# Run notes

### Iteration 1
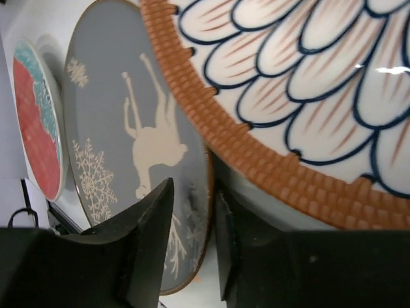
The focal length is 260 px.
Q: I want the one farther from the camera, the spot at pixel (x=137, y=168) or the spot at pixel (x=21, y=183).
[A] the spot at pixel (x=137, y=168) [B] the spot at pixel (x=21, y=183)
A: B
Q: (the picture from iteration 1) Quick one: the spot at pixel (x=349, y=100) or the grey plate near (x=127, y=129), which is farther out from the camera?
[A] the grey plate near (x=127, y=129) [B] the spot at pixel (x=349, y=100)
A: A
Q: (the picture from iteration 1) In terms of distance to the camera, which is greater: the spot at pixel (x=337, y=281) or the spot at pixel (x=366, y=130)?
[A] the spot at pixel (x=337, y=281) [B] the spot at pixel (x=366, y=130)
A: B

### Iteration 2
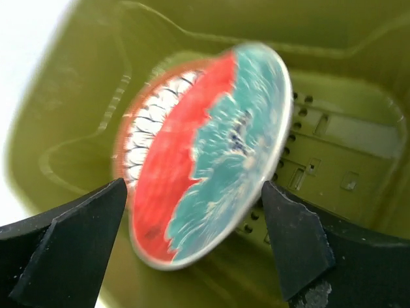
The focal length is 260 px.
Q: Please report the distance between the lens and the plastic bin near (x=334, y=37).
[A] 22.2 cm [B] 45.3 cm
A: A
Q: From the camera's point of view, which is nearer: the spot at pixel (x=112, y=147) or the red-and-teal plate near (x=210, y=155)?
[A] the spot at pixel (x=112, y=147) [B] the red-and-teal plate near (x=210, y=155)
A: B
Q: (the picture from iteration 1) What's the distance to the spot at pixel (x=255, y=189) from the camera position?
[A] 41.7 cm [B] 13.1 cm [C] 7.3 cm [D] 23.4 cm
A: B
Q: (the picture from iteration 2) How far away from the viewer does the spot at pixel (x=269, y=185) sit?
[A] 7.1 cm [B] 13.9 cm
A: B
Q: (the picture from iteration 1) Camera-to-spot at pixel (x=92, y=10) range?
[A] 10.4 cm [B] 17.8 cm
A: B
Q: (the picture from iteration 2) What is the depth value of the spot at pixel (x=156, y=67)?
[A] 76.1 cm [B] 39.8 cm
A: B
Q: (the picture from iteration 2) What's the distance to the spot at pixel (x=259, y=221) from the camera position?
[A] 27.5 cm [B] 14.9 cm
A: A
